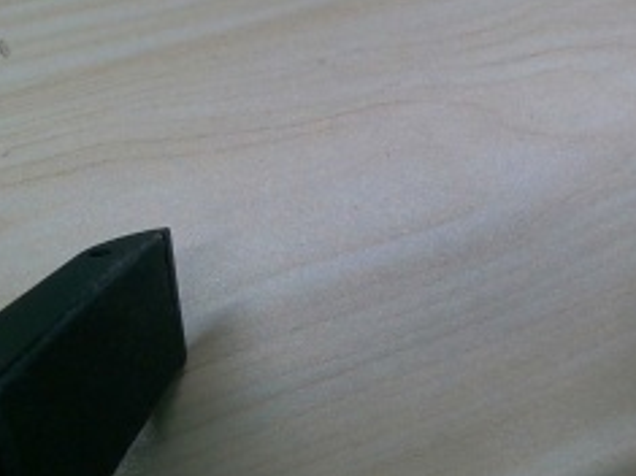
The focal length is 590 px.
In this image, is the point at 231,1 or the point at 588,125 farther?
the point at 231,1

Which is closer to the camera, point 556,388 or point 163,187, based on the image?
point 556,388

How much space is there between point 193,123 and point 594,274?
84 mm

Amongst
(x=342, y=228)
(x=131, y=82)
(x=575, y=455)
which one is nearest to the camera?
(x=575, y=455)

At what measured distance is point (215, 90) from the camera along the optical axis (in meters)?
0.128

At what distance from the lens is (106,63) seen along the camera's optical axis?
135mm

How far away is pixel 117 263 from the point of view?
0.080 m

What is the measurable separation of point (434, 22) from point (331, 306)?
6.9 centimetres

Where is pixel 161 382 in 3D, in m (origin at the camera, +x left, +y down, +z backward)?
(0.022, 0.021, -0.091)

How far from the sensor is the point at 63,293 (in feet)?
0.246

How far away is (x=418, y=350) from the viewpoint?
9.8 cm

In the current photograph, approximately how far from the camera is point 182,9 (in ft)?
0.457

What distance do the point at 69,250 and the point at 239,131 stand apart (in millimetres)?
38

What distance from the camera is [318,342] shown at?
10.1 centimetres

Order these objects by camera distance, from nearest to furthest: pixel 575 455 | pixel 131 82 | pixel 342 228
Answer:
pixel 575 455
pixel 342 228
pixel 131 82

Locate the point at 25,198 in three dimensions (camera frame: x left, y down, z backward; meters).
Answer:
(0.055, -0.008, -0.122)

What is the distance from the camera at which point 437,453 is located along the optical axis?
9.0 cm

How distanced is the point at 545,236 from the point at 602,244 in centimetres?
1.0

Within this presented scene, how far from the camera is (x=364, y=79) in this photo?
0.123m

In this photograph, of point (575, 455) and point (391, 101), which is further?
point (391, 101)

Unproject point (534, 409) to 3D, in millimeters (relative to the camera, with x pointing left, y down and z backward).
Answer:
(-35, 28, -90)

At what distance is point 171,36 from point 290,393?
0.277 ft

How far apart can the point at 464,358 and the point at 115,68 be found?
9.6 cm
